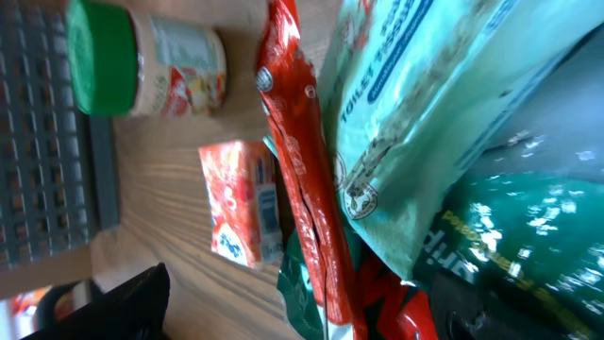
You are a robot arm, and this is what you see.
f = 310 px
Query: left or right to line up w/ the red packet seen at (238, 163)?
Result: Left, that's it.
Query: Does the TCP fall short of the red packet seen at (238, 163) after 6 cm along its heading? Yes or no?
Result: yes
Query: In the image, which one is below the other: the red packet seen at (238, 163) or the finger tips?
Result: The finger tips appear below the red packet seen at (238, 163) in the image.
